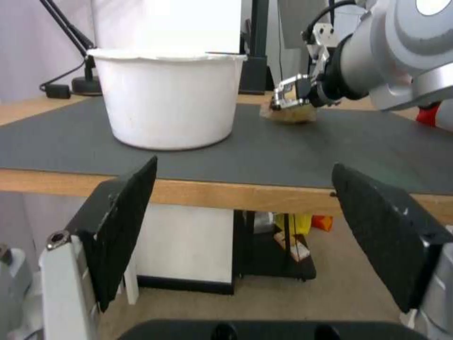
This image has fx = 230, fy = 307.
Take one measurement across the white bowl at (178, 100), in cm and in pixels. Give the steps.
Actual size ≈ 18.6 cm
Edges: (104, 98), (235, 103)
Apparent size = √((235 - 104)² + (103 - 98)²) = 131 px
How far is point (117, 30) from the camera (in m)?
0.842
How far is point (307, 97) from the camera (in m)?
0.400
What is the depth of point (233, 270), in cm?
116.3
